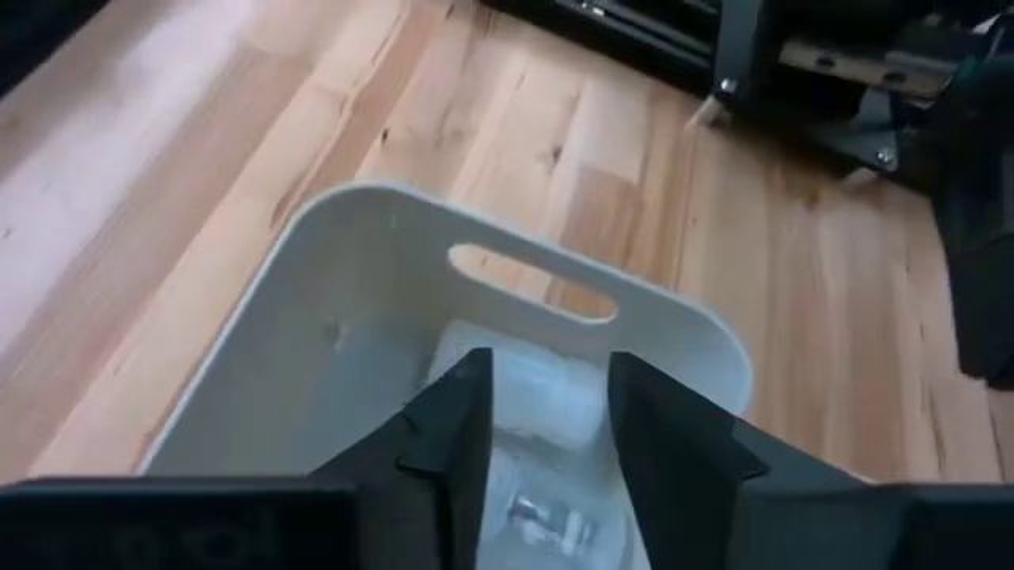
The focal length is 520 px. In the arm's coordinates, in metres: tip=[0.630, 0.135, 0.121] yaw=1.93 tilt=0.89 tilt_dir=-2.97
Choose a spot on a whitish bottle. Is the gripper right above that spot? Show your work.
Whitish bottle: at (531, 395)
Spot straight below the gripper: (475, 472)
Gap right in the picture: about 0.015 m
Gap up in the picture: about 0.022 m
Picture right, in the arm's axes = (cos(yaw), sin(yaw)) = (cos(1.93), sin(1.93)) = (-0.352, 0.936)
Picture up, in the arm's axes = (-sin(yaw), cos(yaw)) = (-0.936, -0.352)
Move = gap right * picture right + gap up * picture up = 0.015 * (-0.352, 0.936) + 0.022 * (-0.936, -0.352) = (-0.026, 0.006) m
Goal = tip + move = (0.630, 0.135) + (-0.026, 0.006) = (0.604, 0.141) m
Length of the move = sqrt((-0.026)^2 + 0.006^2) = 0.027 m
Lined up (within 0.02 m)? 0.027 >= 0.02, so no
